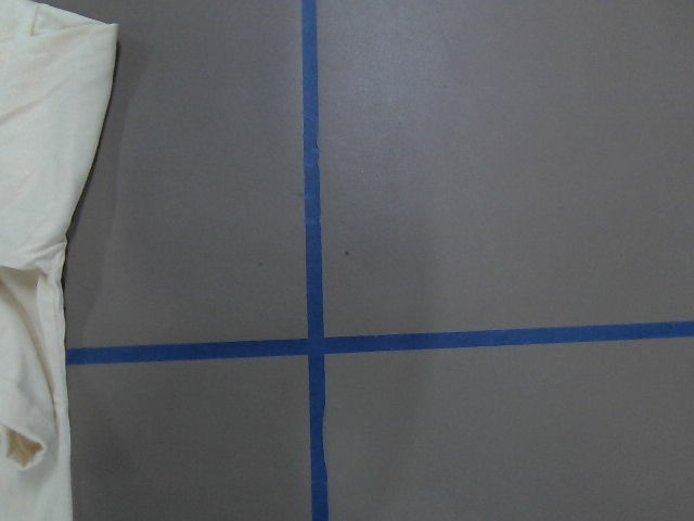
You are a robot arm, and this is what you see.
Range to pixel 547,395? Answer in mm.

311 mm

How far off is pixel 183,433 from whoever took this picture? Answer in mm.

299 mm

Give the 3D distance separating pixel 249,251 and pixel 677,388. Answer in mm.

283 mm

What's the camera depth reading for pixel 31,79? Answer in mm.

313 mm

